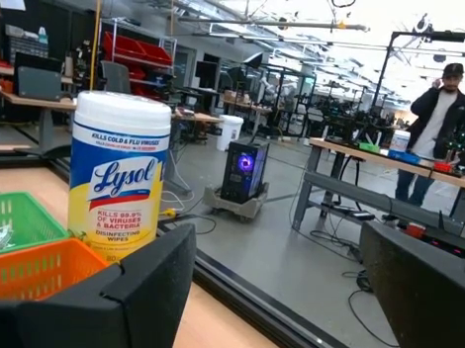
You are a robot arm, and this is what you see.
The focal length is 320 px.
is the orange bin located at <25, 275> on the gripper's right side no
In the camera on the hand, the orange bin located at <25, 275> is how much up or down from the gripper center line? Give it in inches. Tell me briefly. Target offset 5.6 inches down.
Quick check: fingertips to the orange bin located at <25, 275>, along the approach axis, how far? Give it in inches. Tell me briefly. Estimated 6.5 inches.
